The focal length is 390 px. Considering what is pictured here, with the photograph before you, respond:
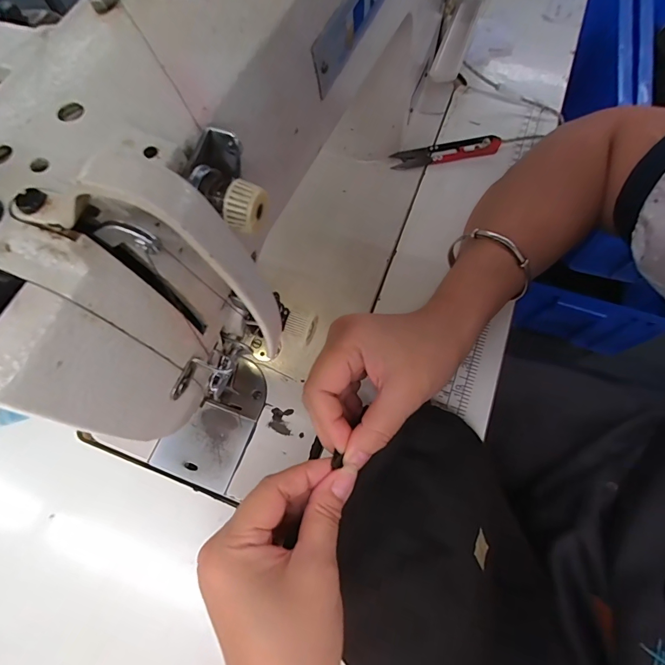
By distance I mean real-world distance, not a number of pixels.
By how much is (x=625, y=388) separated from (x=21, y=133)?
1.986 ft

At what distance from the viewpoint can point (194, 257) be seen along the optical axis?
0.138 meters

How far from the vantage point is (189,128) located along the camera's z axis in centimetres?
12.4

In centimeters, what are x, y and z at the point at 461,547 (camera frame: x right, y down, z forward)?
(8.8, 14.6, 26.7)

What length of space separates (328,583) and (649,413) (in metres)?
0.435

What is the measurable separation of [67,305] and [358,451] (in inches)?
6.96

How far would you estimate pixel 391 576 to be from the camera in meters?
0.244

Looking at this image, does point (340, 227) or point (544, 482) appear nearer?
point (340, 227)

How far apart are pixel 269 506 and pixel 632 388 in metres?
0.497

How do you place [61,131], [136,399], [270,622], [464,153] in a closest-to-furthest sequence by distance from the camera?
1. [61,131]
2. [136,399]
3. [270,622]
4. [464,153]

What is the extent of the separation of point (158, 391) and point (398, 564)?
0.194 meters

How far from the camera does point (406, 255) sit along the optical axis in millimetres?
350

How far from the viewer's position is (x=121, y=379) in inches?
4.99

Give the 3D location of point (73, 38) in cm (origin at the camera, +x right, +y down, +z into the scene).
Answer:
(-8.7, -9.9, 13.3)

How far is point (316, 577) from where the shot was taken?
7.72 inches

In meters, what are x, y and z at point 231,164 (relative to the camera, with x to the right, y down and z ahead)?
(-0.033, -0.055, 0.128)

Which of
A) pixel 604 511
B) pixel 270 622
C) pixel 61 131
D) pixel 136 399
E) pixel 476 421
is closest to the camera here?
pixel 61 131

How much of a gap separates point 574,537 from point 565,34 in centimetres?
60.8

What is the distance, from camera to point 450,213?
371 millimetres

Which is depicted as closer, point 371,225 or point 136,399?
point 136,399

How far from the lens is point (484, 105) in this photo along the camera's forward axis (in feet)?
1.398

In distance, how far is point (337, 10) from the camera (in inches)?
6.74

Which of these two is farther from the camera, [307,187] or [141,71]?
[307,187]
